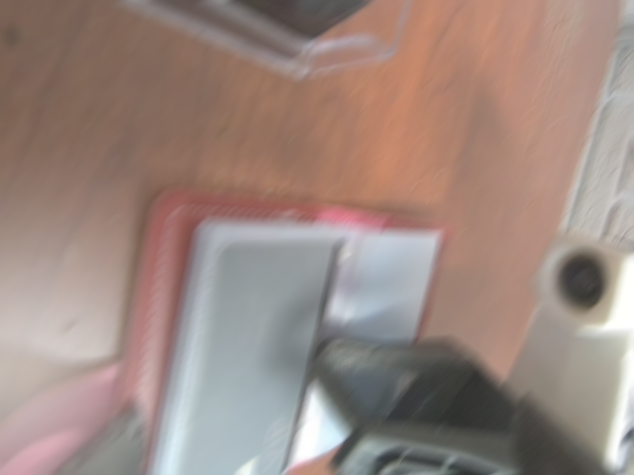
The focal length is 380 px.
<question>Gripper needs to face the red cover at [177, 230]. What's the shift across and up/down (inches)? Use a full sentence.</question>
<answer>For the TCP to aim directly at the red cover at [177, 230], the required in-plane correction is 1.5 inches to the left and 1.6 inches up.</answer>
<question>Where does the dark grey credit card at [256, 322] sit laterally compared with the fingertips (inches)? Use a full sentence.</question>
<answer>Lining my fingers up with the dark grey credit card at [256, 322] takes a sideways move of 0.8 inches to the left.</answer>
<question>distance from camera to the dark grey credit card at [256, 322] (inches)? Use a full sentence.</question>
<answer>The estimated depth of the dark grey credit card at [256, 322] from the camera is 4.5 inches.</answer>
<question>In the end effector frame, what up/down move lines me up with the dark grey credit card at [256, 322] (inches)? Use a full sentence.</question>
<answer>Measured in the wrist cam image, the dark grey credit card at [256, 322]'s vertical distance from the end effector's aim line is 0.3 inches up.</answer>
